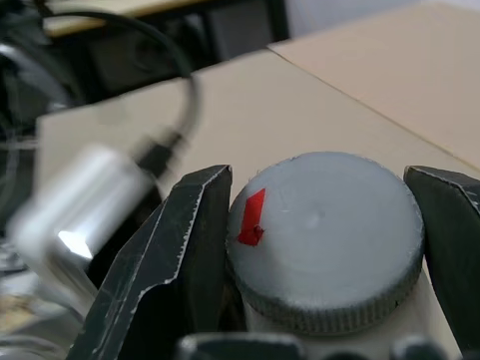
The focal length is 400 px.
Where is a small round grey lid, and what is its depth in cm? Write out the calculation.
Position in the image: (325, 237)
Edges: (228, 243), (423, 243)
Apparent span = 423 - 228 = 195 px
Real span: about 4.3 cm
Distance from the camera = focal length * real span / apparent span = 400 * 4.3 / 195 = 8.8 cm
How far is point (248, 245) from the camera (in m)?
0.088
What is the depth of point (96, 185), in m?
0.125
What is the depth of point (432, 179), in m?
0.089
